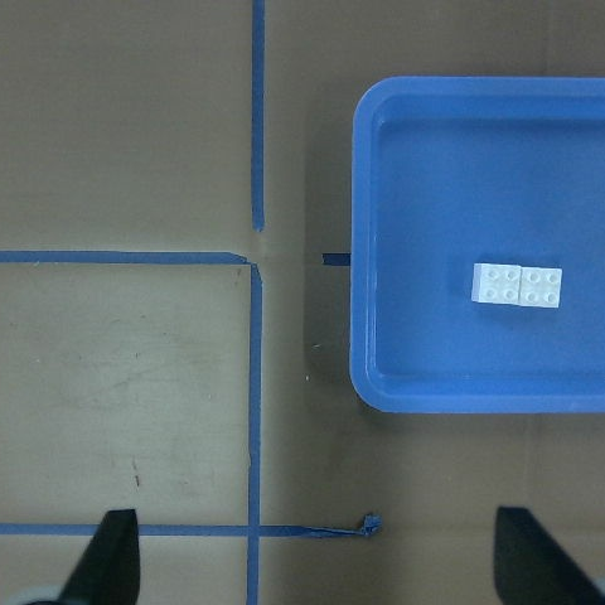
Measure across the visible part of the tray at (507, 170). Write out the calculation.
Actual span ≈ 26.4 cm
Edges: (512, 78), (512, 411)
Apparent span = 411 - 78 = 333 px
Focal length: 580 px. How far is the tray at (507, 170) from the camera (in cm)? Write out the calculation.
Distance from the camera = focal length · actual span / apparent span = 580 · 26.4 / 333 = 46.0 cm
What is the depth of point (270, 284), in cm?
49.8
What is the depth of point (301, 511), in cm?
51.7
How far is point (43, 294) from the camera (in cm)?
49.9
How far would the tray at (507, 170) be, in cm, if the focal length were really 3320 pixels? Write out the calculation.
Distance from the camera = focal length · actual span / apparent span = 3320 · 26.4 / 333 = 263.2 cm
